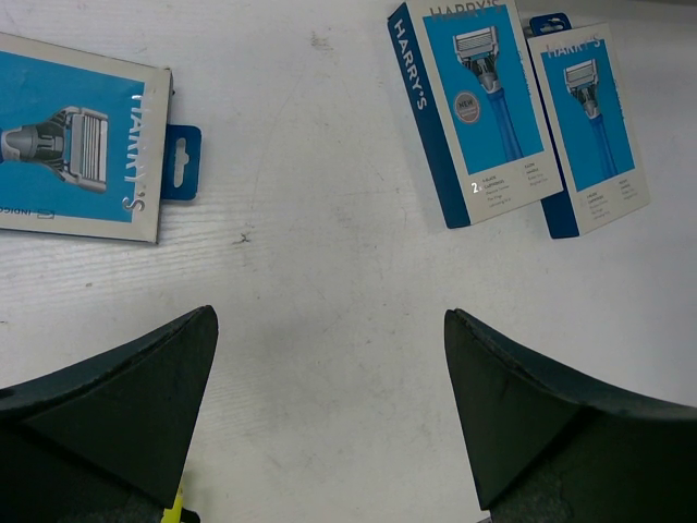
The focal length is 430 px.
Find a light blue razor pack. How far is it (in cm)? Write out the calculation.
Pixel: (93, 157)
Opposite edges: (86, 235), (103, 58)
Apparent size = sqrt((103 - 86)^2 + (235 - 58)^2) = 178 px
Actual size ≈ 10.9 cm
Depth = focal length * actual size / apparent size = 430 * 10.9 / 178 = 26.3 cm
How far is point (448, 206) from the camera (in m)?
0.377
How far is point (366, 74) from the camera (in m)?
0.361
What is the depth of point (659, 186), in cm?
49.9
